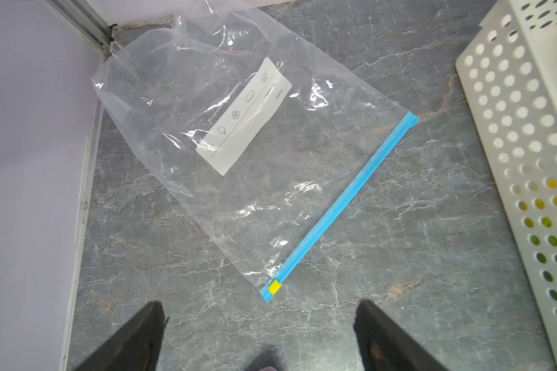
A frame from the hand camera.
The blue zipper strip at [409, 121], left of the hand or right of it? right
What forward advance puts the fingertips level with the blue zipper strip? ~198 mm
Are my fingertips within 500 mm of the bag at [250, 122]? yes
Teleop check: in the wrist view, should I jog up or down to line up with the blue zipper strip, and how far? up by 41 mm
